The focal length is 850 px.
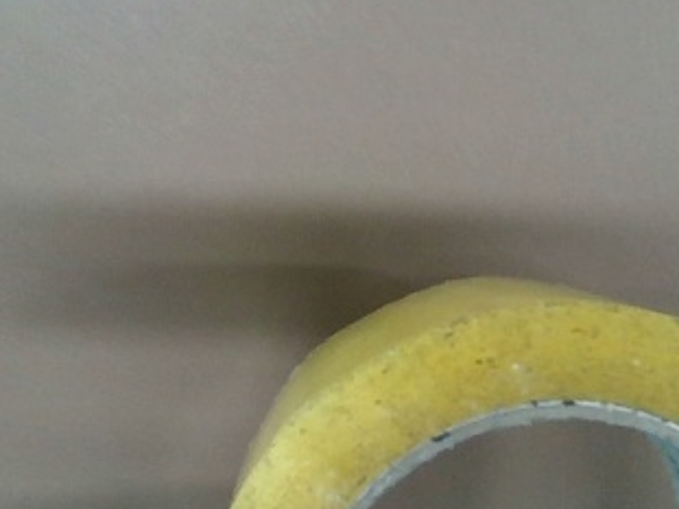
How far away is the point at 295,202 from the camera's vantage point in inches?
7.60

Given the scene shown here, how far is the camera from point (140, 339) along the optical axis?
195 millimetres

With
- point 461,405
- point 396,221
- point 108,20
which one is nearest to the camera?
point 461,405

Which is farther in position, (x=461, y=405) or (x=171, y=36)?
(x=171, y=36)

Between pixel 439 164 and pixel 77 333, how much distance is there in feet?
0.30

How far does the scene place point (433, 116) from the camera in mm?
194

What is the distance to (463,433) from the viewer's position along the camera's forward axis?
12.6 centimetres

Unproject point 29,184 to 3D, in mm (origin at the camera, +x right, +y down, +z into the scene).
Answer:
(-68, -15, 183)

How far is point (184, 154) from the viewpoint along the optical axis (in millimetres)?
187

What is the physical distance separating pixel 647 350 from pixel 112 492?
5.24 inches

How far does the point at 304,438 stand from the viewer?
0.13 meters

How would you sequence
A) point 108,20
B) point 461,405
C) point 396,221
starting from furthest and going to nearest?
1. point 396,221
2. point 108,20
3. point 461,405

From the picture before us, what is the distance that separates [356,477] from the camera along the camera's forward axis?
0.414 feet

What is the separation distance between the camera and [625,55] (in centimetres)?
19.8

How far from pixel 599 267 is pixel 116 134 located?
11.9 cm

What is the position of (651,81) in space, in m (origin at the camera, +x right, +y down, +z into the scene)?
(0.073, -0.040, 0.200)

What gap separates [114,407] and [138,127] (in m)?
0.07

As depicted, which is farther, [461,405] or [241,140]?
[241,140]

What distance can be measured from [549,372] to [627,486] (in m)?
0.10

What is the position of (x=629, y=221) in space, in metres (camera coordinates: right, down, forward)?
(0.070, -0.008, 0.207)

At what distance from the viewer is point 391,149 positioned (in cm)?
19.4

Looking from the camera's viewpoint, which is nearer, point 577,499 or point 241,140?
point 241,140

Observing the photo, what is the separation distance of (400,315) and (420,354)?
29 millimetres
